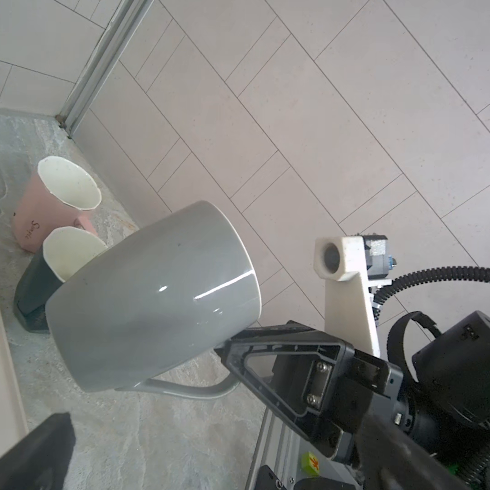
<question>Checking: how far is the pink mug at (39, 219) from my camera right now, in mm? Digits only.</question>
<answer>377</answer>
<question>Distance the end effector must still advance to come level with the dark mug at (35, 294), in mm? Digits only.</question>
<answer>210</answer>
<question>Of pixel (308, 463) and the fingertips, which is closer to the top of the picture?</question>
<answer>the fingertips</answer>
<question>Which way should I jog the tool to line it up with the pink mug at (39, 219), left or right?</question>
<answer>left</answer>
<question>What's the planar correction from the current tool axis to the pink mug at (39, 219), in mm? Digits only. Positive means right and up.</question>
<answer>-213, -45</answer>
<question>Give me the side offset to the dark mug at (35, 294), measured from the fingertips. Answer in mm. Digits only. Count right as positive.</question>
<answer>-186</answer>
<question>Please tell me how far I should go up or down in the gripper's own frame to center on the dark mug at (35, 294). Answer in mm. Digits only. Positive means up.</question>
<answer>-91</answer>
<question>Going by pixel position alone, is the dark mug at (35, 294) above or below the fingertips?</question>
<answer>above</answer>
